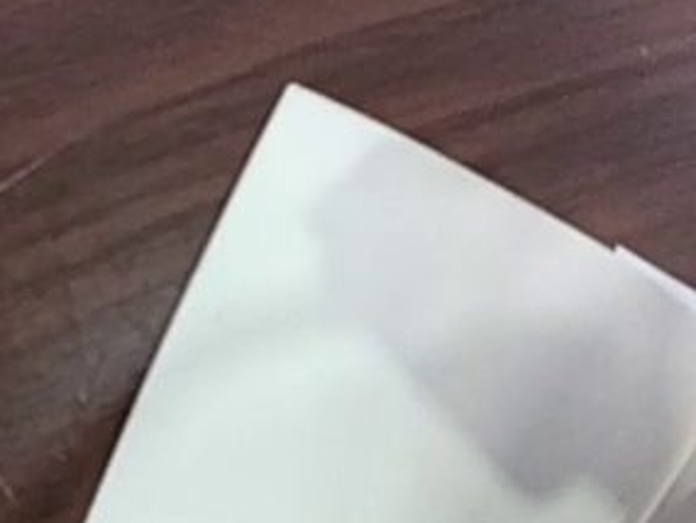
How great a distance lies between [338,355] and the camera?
11.5 cm

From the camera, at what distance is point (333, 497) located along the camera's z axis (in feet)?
0.351

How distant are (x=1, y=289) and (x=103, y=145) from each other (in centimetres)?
2.6

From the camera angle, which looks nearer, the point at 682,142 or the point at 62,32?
the point at 62,32

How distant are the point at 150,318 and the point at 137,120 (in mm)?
31

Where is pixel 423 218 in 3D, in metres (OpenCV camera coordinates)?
(0.012, -0.007, 0.128)

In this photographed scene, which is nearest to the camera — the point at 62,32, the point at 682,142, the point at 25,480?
the point at 25,480

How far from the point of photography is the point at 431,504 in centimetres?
11.1

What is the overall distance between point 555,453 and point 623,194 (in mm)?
51

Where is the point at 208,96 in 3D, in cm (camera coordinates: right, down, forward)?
(-2.1, -2.6, 12.4)

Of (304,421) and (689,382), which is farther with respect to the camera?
(689,382)

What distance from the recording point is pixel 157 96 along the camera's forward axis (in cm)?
12.1

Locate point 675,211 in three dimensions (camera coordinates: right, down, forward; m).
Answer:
(0.061, -0.011, 0.147)

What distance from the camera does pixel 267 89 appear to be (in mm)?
127

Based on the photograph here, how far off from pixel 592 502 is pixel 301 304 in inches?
2.13

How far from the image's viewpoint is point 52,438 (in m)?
0.099

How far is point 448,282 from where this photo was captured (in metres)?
0.125

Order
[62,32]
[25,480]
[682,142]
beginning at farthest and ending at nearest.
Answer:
[682,142]
[62,32]
[25,480]

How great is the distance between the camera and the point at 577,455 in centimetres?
12.1

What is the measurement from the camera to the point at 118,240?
0.111 metres

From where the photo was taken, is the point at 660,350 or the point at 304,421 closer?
the point at 304,421

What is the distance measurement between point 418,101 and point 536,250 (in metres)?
0.031
